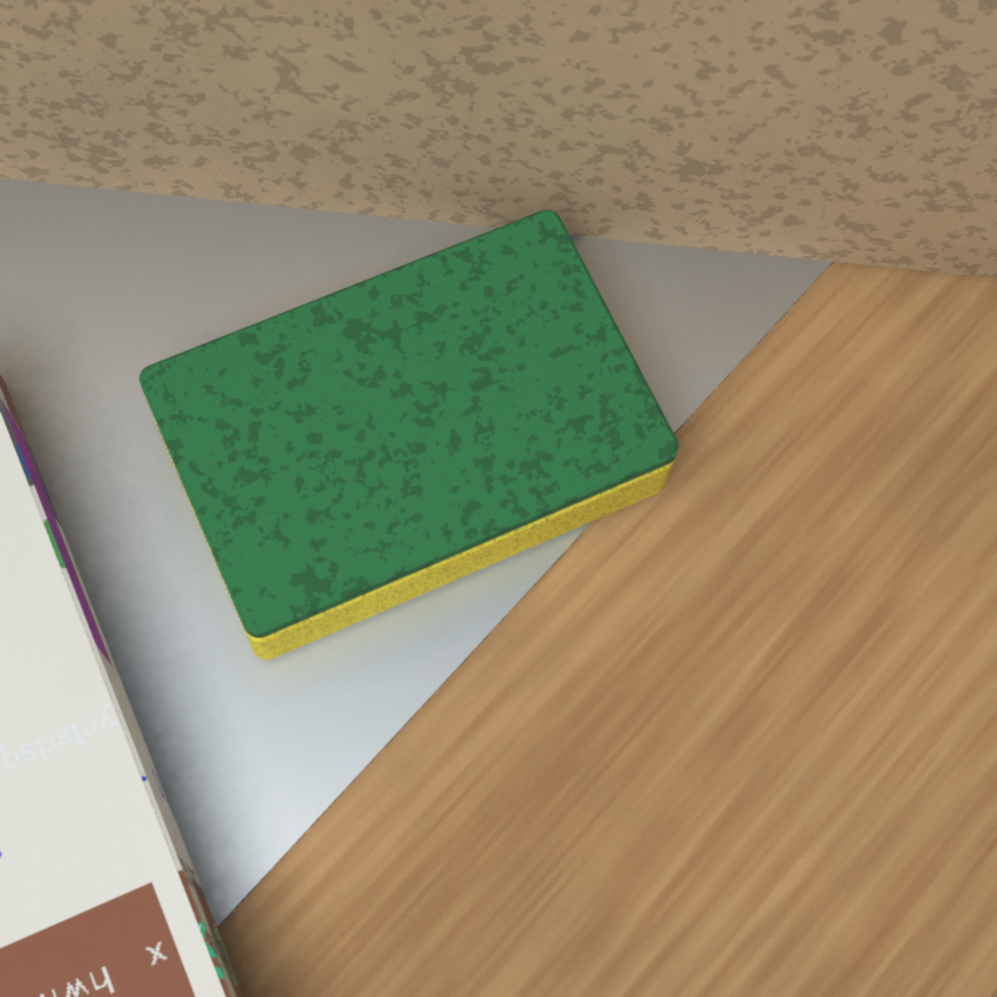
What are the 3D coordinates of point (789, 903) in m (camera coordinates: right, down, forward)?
(0.066, 0.092, 0.391)

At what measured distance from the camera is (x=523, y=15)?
0.36m

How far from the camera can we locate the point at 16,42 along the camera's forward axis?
38.2cm

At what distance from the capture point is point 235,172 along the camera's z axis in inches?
16.84

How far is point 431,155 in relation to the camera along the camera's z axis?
41.1 cm

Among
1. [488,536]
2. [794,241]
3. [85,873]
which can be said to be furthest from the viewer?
[794,241]

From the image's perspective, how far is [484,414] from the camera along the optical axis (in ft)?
1.30

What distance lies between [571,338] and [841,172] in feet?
0.24

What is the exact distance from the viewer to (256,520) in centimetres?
38.5

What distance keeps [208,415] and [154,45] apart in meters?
0.08

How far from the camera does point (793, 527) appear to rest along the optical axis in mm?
421

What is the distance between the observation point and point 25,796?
1.172 ft

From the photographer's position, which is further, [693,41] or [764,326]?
[764,326]

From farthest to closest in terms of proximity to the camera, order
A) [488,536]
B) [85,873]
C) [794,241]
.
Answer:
1. [794,241]
2. [488,536]
3. [85,873]

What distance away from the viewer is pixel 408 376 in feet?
1.31

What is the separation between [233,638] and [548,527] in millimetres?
78

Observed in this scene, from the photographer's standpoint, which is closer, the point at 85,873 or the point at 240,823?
the point at 85,873

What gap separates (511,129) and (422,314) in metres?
0.05

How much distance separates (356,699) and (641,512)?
0.272ft

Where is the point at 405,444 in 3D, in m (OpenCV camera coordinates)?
(-0.021, -0.012, 0.393)

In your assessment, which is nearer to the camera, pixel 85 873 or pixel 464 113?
pixel 85 873

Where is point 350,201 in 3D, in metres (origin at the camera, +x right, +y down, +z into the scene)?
(-0.037, -0.075, 0.436)

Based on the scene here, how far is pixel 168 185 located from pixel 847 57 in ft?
0.57
